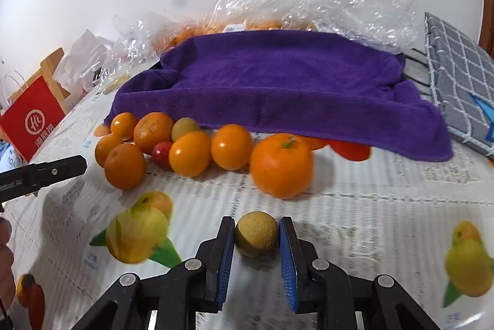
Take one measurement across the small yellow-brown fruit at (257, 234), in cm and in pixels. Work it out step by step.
Actual size: about 2.7 cm
Edges: (257, 210), (257, 258)
Apparent size = 258 - 210 = 48 px
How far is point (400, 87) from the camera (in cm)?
18.3
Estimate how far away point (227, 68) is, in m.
0.285
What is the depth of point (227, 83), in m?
0.252
